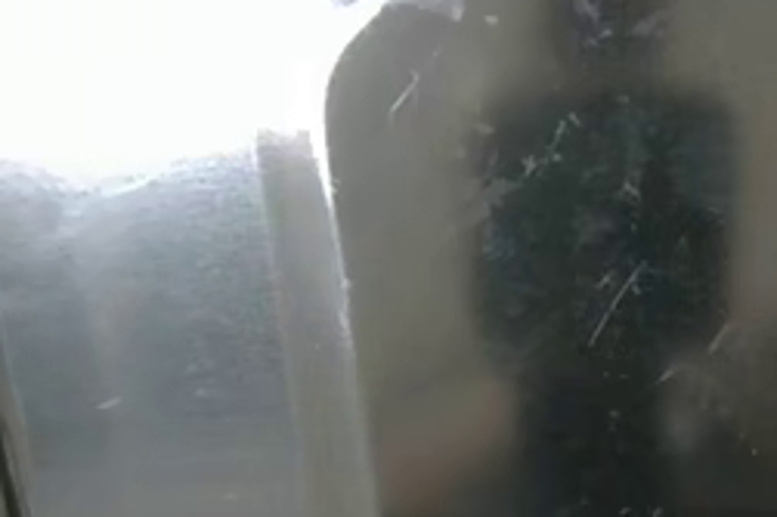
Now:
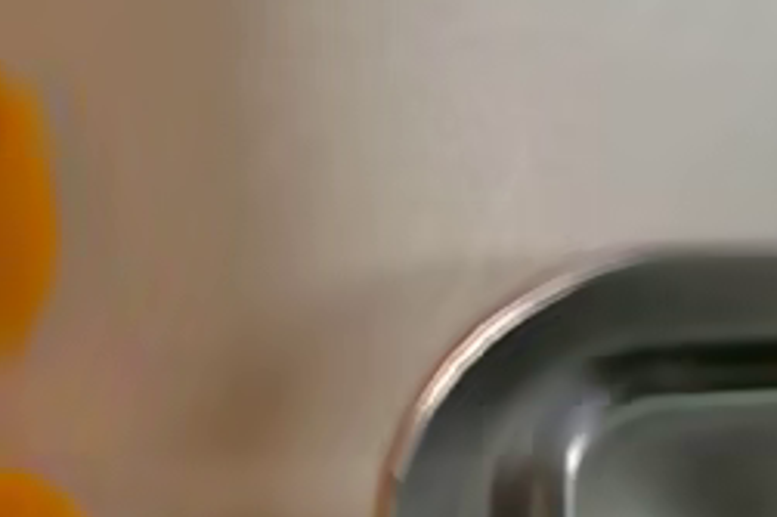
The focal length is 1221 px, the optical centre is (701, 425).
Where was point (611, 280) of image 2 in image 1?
out of view
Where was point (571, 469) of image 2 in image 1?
out of view
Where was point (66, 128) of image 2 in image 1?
out of view
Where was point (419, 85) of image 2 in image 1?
out of view
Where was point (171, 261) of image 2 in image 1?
out of view
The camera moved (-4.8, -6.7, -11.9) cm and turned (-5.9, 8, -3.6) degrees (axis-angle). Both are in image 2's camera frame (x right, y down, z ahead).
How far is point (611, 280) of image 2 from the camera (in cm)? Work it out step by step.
Same point in image 1: out of view, so can't triangulate
Depth by eye ≈ 15.2 cm
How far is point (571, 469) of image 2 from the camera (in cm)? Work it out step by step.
Same point in image 1: out of view, so can't triangulate
Depth by eye ≈ 19.0 cm
